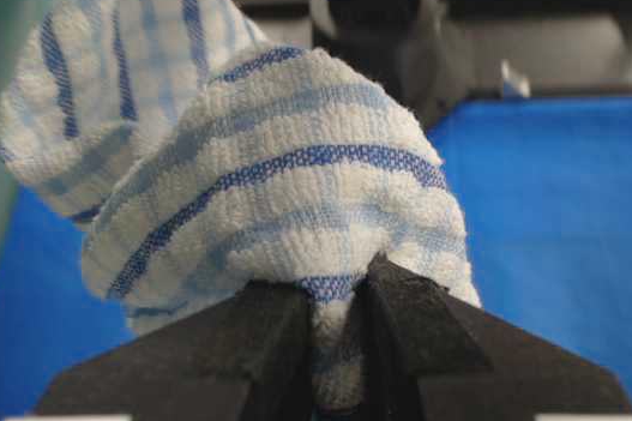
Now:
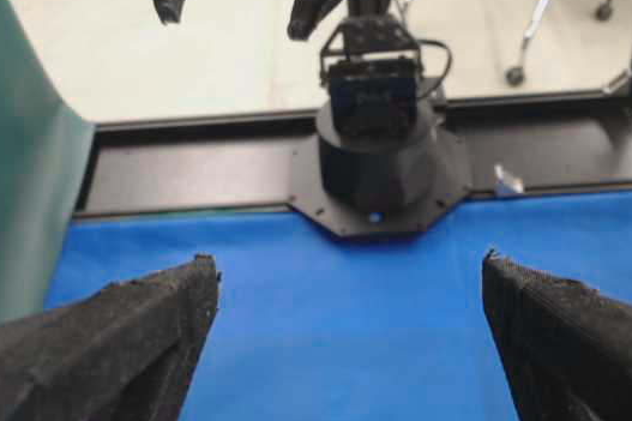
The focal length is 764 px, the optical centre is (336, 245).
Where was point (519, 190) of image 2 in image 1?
[526, 91]
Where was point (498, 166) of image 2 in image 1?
[504, 64]
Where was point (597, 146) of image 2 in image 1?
[610, 47]
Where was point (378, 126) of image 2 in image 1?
[378, 16]
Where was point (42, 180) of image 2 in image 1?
[10, 61]
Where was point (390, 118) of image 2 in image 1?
[391, 7]
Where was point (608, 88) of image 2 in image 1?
out of view
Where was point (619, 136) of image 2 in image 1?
out of view
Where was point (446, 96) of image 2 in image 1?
out of view
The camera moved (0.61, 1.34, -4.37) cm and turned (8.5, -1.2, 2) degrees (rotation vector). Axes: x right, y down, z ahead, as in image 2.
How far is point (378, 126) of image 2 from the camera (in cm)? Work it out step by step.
Same point in image 1: (378, 16)
Lens distortion: small
Without the rotation = (378, 16) rotated by (-8.5, 1.2, -2) degrees = (387, 133)
Parallax in x = 387 - 378 = 9 px, too small to triangulate
Depth: about 77.8 cm
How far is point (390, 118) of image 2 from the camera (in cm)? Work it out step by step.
Same point in image 1: (391, 7)
Lens distortion: small
Without the rotation = (391, 7) rotated by (-8.5, 1.2, -2) degrees = (399, 124)
Parallax in x = 399 - 390 = 9 px, too small to triangulate
Depth: about 77.2 cm
